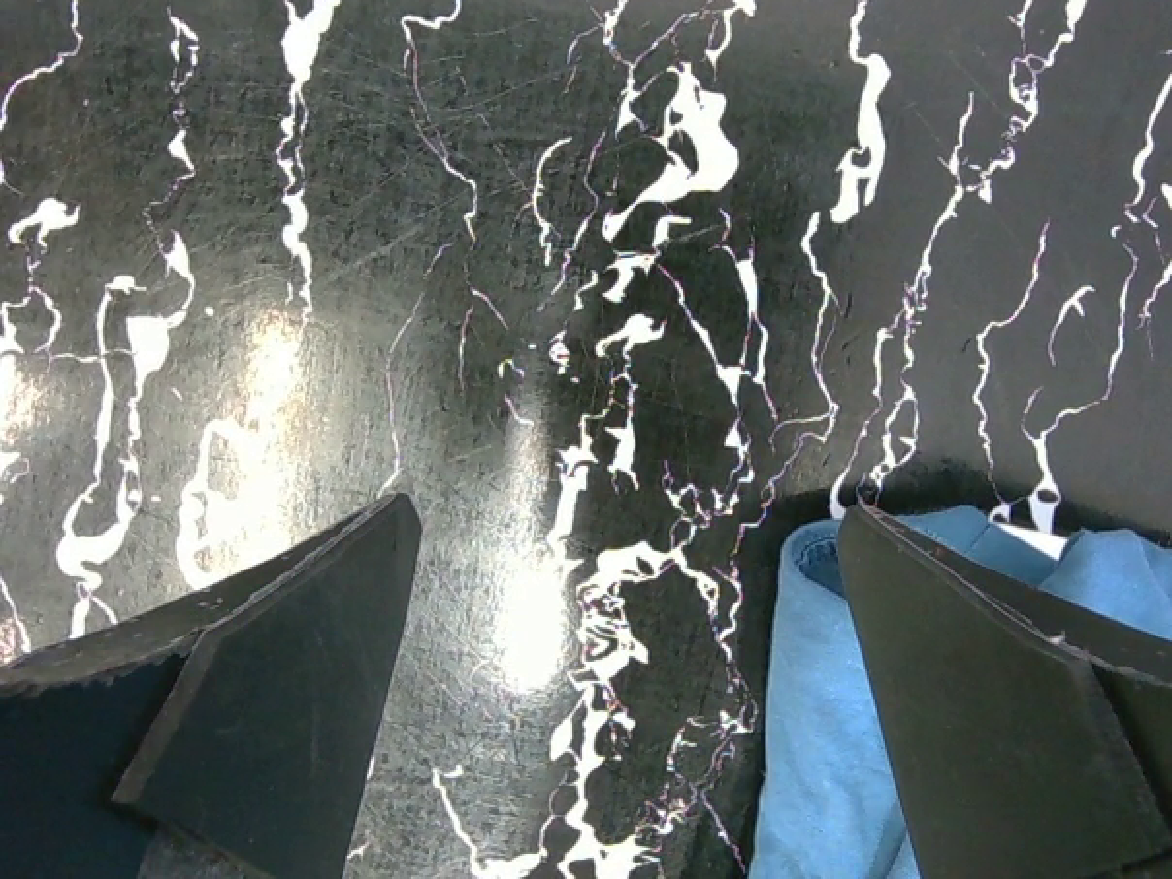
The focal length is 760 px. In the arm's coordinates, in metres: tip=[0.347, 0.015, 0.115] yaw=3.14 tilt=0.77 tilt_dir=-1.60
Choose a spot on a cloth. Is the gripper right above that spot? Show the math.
Cloth: at (829, 812)
Where the gripper would land: (616, 449)
Error right in the picture ≈ 0.061 m
Error up in the picture ≈ -0.102 m
Picture right, in the arm's axes = (cos(yaw), sin(yaw)) = (cos(3.14), sin(3.14)) = (-1.000, 0.002)
Picture up, in the arm's axes = (-sin(yaw), cos(yaw)) = (-0.002, -1.000)
Move = error right × picture right + error up × picture up = 0.061 × (-1.000, 0.002) + (-0.102) × (-0.002, -1.000) = (-0.061, 0.102) m
Target = tip + move = (0.347, 0.015) + (-0.061, 0.102) = (0.286, 0.117) m
Distance to move = √((-0.061)² + 0.102²) = 0.119 m
Lined up (within 0.02 m)? 0.119 ≥ 0.02, so no
